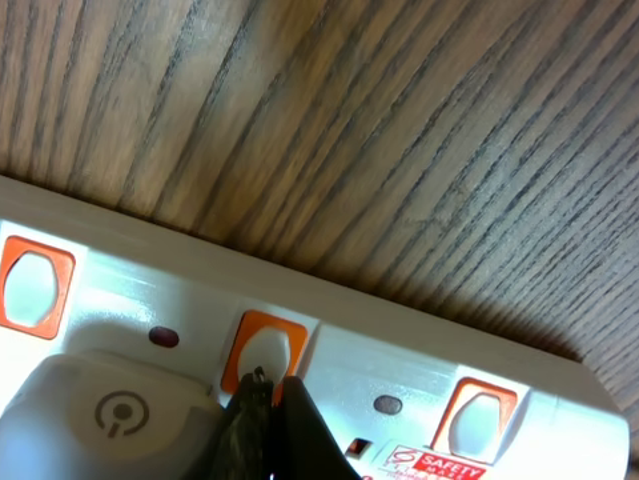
The spot at pixel (521, 38) is at a depth of 8.8 centimeters.
Looking through the camera, the white plug at (104, 414) is about 7.2 centimeters away.
Ranking the spot at pixel (438, 348) and the spot at pixel (89, 40) by depth, the farther comes out as the spot at pixel (438, 348).
The spot at pixel (51, 232) lies at roughly 8.7 centimeters from the camera.
The camera sees the spot at pixel (108, 87) at a depth of 9.1 centimeters.
